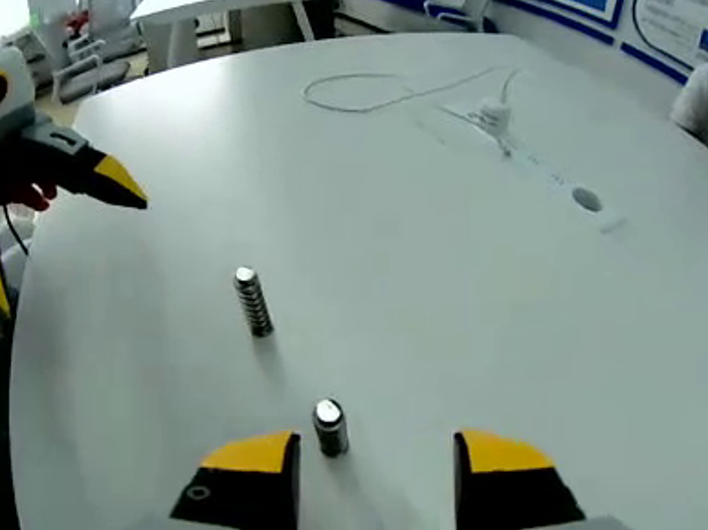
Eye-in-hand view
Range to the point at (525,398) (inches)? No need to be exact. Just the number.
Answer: 9
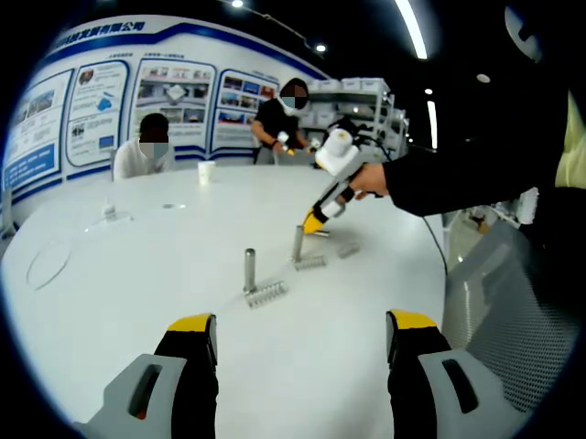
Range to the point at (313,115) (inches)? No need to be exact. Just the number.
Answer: 111
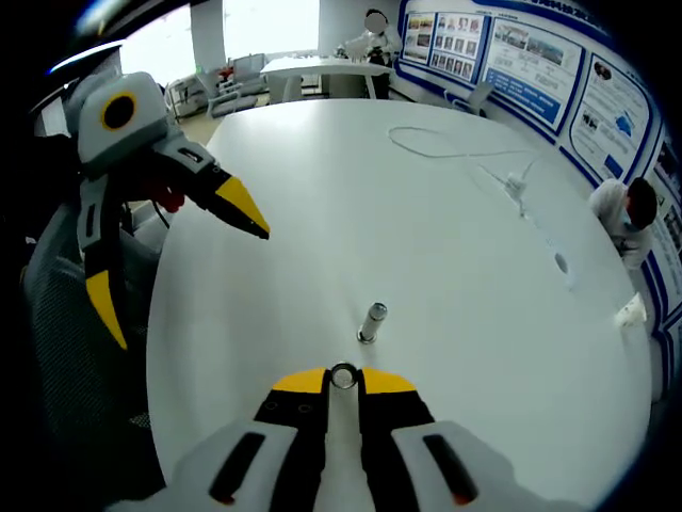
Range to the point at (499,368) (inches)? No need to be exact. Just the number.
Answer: 7
